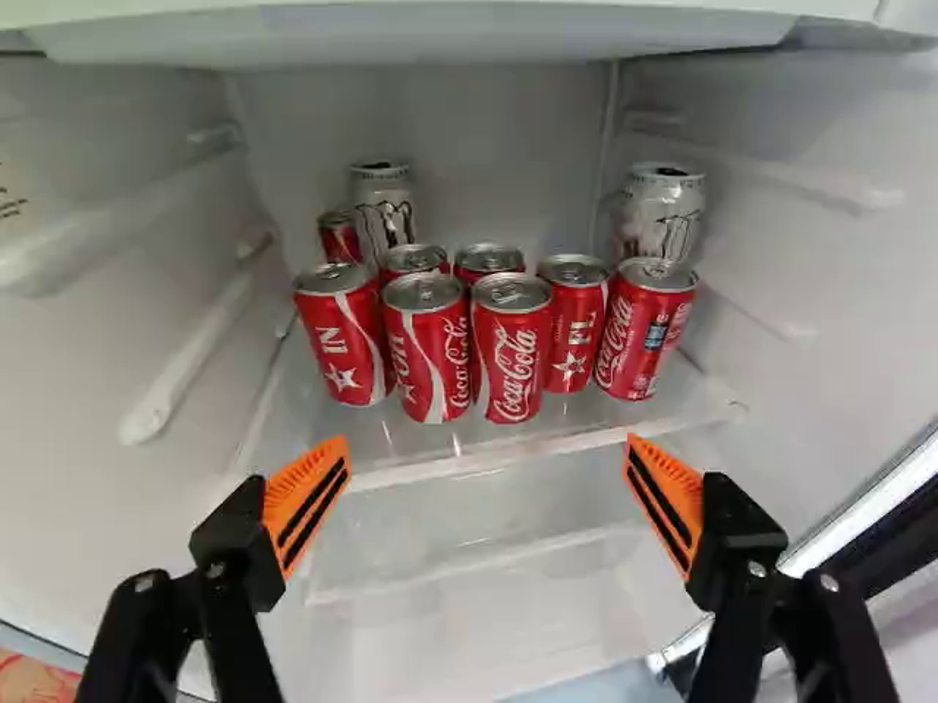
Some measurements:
Do you know how wide the foremost red can is?
A: 83 millimetres
B: 48 millimetres
Answer: B
Now find how far the foremost red can is from the fridge shelf.
A: 39 millimetres
B: 81 millimetres
Answer: B
What's the overall length of the foremost red can?
A: 44 millimetres
B: 112 millimetres
C: 70 millimetres
D: 27 millimetres
Answer: B
What's the distance to the fridge shelf from the camera position?
A: 253 millimetres
B: 463 millimetres
Answer: A
So how far away from us is the foremost red can in this picture?
A: 225 millimetres
B: 153 millimetres
Answer: A
